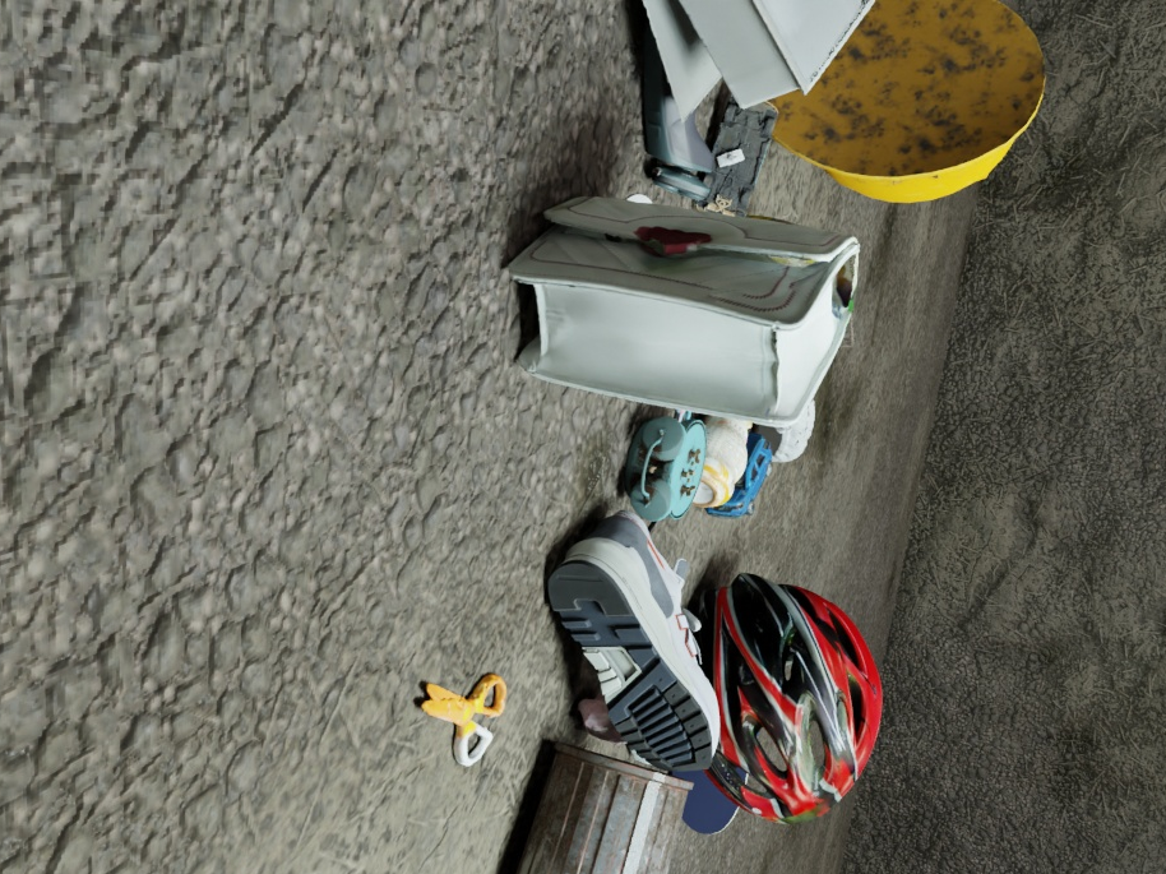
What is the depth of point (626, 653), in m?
0.93
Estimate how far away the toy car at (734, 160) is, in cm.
101.4
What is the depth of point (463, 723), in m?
0.79
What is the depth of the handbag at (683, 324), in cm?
75.3
